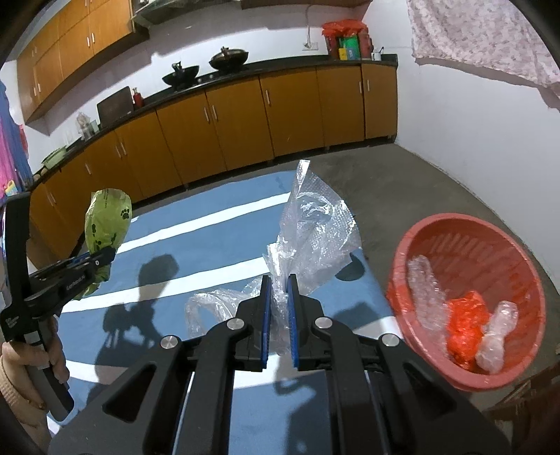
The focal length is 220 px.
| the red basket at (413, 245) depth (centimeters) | 25.3 |
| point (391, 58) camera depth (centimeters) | 118.6 |
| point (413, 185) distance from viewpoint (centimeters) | 116.4 |
